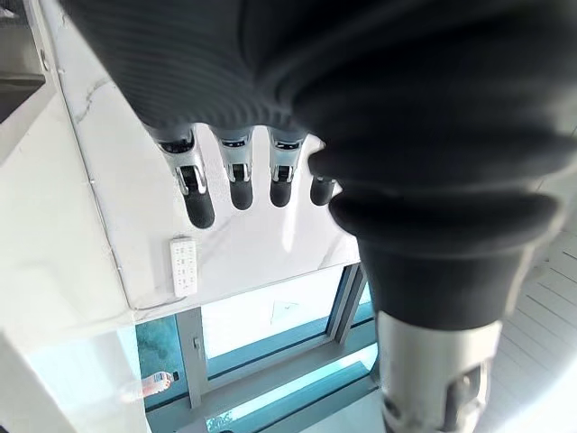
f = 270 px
Measured from the camera, the point at (123, 216) is 68 centimeters away.
Along the camera's viewing axis, the point at (183, 125) is 9 centimeters out.
From the viewpoint of this photo, the point at (116, 263) is 74 centimeters away.
In camera coordinates, the point at (535, 161) has a depth of 5 centimeters.
